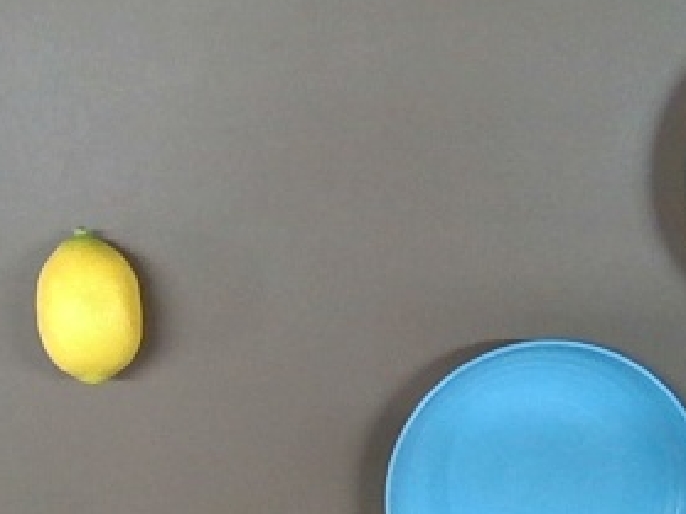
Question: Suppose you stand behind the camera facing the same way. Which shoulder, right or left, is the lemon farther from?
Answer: Right

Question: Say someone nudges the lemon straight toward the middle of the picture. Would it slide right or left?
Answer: Right

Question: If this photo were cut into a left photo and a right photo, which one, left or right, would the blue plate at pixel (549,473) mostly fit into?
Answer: Right

